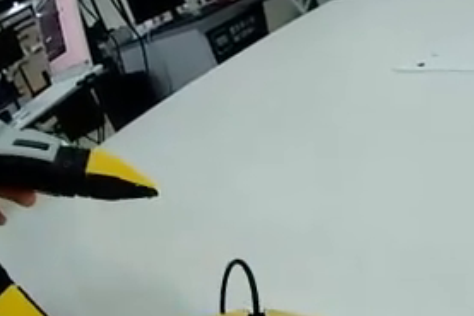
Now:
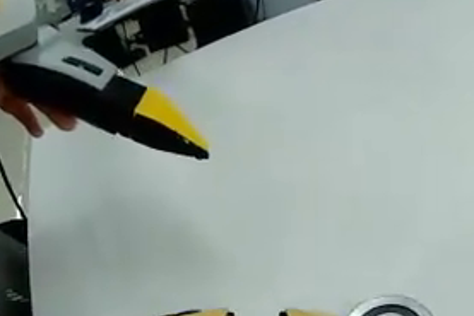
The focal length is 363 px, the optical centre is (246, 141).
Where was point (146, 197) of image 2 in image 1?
[68, 293]
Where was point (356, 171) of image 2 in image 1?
[229, 242]
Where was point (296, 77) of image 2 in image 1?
[182, 161]
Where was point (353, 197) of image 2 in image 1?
[226, 265]
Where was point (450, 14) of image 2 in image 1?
[322, 63]
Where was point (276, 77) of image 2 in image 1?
[165, 164]
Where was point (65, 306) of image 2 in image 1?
out of view
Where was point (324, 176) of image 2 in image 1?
[203, 252]
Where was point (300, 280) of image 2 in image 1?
out of view
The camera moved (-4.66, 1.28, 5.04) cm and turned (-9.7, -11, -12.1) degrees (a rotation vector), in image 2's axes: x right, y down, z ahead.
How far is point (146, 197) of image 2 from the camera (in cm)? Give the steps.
In image 1: (68, 293)
Lens distortion: too large to triangulate
Depth ≈ 28.5 cm
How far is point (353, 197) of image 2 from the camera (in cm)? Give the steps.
In image 1: (226, 265)
Lens distortion: too large to triangulate
Depth ≈ 22.3 cm
